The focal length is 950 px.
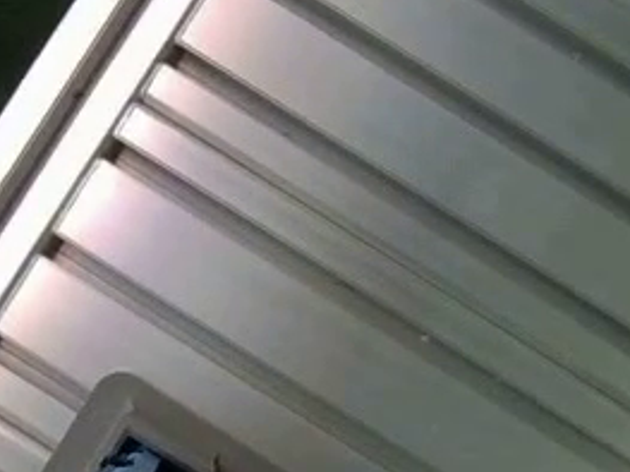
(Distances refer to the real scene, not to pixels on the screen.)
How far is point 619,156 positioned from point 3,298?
222 millimetres

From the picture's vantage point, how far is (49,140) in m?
0.337

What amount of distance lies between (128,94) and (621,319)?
0.190 m

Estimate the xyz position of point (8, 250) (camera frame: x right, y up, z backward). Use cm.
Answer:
(-10.6, -0.5, -32.1)

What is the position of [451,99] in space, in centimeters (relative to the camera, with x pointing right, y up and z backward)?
(4.7, 4.7, -34.7)

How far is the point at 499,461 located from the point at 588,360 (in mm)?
47

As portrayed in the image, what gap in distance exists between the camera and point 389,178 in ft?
1.117

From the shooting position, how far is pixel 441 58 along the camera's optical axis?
34.8 cm

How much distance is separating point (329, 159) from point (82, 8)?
10.1 centimetres

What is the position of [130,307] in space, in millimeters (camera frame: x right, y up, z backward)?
(-64, -25, -325)

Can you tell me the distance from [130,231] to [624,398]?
0.183 metres

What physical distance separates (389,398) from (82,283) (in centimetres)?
11.3

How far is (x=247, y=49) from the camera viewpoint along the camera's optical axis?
341 mm

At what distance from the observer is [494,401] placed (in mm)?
334

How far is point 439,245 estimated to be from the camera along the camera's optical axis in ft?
1.112

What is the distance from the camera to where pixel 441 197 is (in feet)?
1.120

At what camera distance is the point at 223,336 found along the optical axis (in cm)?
32.5

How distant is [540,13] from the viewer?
0.355m
